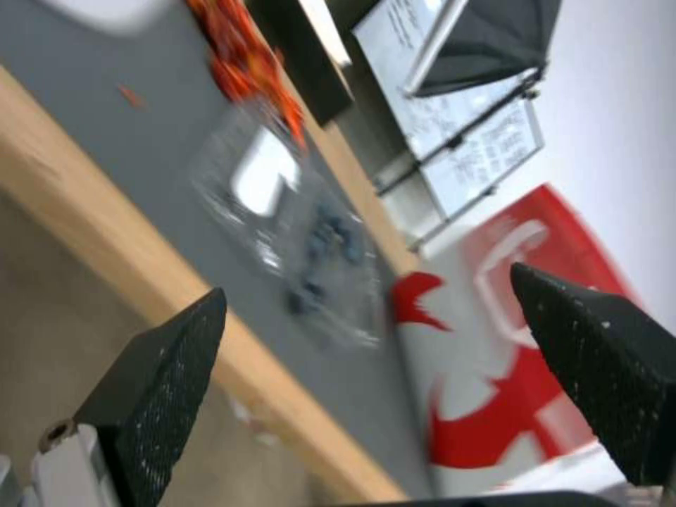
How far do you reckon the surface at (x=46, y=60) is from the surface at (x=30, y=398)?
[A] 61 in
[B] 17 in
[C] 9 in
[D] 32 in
[D] 32 in
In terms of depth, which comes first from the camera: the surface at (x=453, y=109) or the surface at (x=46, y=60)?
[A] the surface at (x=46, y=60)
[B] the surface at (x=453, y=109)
[A] the surface at (x=46, y=60)
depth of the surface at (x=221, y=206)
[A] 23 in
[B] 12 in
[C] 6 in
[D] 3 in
[B] 12 in
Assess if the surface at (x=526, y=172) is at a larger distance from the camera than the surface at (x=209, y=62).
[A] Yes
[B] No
[A] Yes
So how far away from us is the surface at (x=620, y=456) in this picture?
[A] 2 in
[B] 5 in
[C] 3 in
[C] 3 in
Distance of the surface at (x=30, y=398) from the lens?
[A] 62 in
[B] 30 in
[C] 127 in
[B] 30 in
